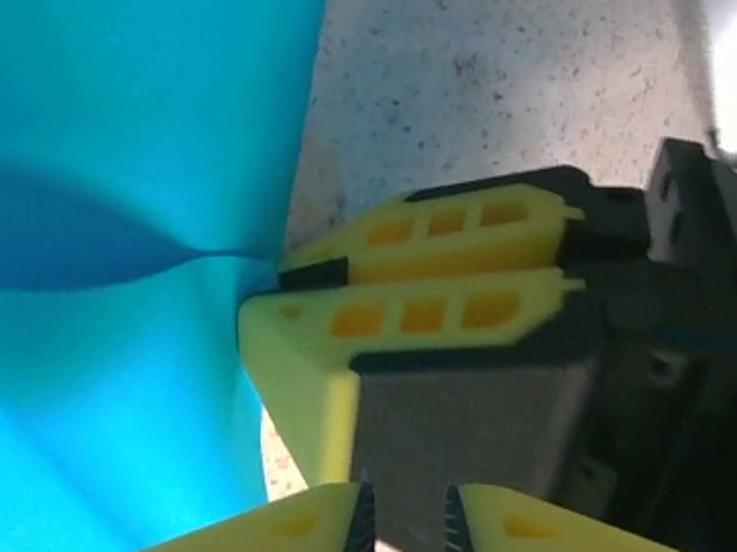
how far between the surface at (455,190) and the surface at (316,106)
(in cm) It's about 3.3 centimetres.
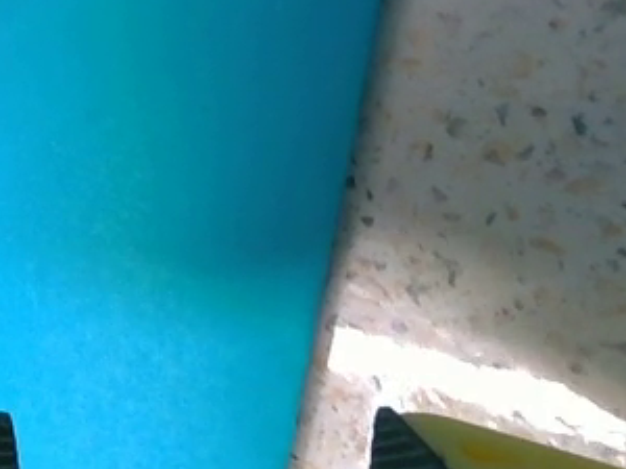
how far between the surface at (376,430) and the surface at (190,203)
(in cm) It's about 4.7 centimetres.
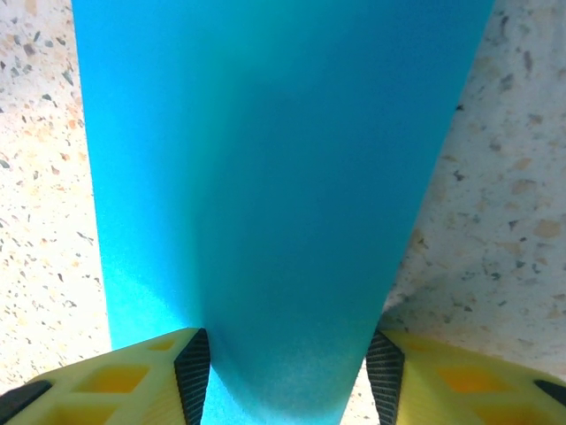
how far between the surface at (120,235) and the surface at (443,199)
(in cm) It's about 8.9 centimetres.
